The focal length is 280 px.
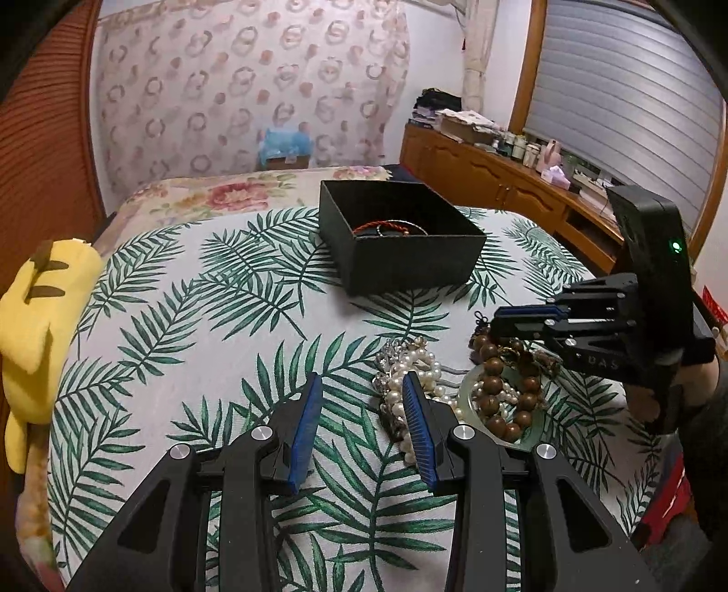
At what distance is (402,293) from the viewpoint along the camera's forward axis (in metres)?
0.24

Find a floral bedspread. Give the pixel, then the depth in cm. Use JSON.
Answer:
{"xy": [228, 191], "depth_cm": 102.0}

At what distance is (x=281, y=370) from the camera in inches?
6.86

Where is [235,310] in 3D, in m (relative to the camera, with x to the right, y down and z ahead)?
(-0.101, 0.001, 0.204)

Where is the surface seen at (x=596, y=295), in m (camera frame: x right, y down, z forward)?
(0.180, -0.011, 0.160)

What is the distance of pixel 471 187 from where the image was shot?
1533mm

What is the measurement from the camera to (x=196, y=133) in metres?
1.38

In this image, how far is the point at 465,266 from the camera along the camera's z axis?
0.25 meters

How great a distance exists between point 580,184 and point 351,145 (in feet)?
5.41

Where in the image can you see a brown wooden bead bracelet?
(501,392)

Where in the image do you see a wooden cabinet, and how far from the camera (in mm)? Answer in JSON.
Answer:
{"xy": [492, 182], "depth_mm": 1381}

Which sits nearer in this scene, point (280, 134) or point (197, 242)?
point (197, 242)

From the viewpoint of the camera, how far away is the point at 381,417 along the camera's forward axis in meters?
0.16

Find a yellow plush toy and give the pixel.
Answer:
(41, 328)

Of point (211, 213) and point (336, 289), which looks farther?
point (211, 213)

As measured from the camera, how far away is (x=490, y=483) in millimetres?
55

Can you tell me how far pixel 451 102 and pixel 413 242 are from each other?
7.288 ft

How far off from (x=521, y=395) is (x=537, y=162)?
5.817ft

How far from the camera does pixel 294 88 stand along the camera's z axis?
4.803 feet

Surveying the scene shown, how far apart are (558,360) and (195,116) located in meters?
2.17

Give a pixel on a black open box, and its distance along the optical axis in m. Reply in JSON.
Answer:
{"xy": [401, 237], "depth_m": 0.201}

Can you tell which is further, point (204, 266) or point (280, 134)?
point (280, 134)
